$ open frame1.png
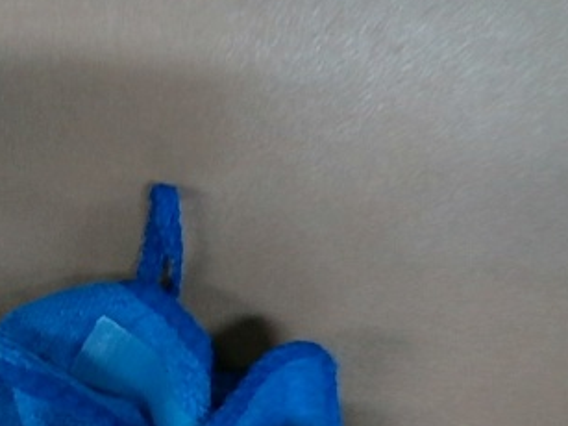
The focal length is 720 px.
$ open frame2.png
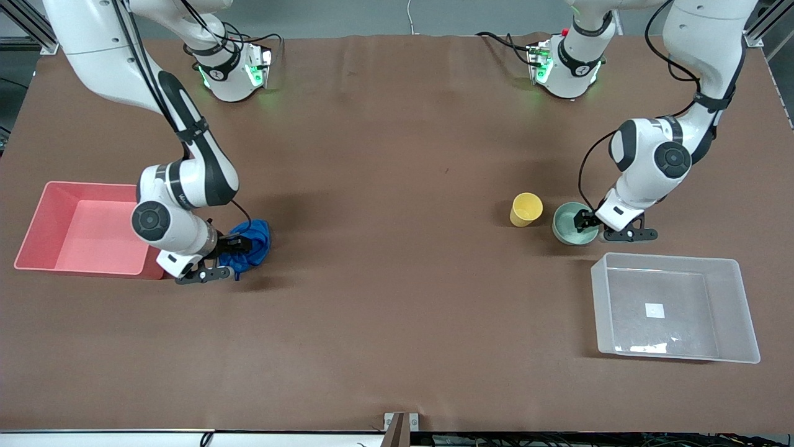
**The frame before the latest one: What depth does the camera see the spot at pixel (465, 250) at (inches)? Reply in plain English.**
That's 6.4 in.

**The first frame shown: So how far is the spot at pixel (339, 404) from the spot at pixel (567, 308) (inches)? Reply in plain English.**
About 2.2 in, straight-line.

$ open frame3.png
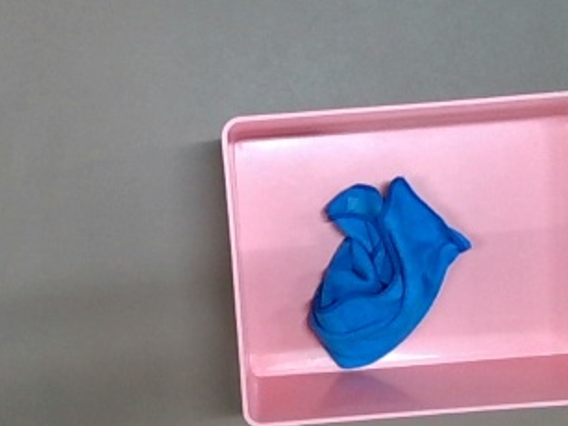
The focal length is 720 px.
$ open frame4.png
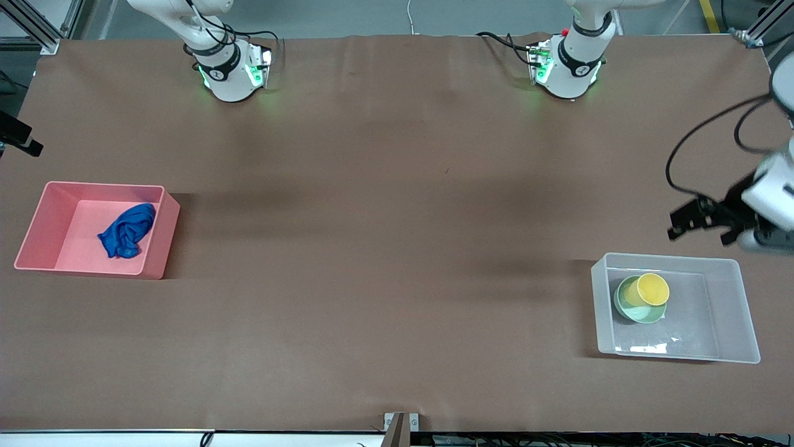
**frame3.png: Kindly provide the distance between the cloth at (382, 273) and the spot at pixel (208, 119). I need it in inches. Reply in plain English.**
About 7.9 in apart.

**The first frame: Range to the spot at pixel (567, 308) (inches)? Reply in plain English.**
About 6.6 in from the camera.

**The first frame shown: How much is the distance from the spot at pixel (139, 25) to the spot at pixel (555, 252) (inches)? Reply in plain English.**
roughly 4.0 in

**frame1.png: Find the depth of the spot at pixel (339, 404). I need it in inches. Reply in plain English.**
6.5 in.

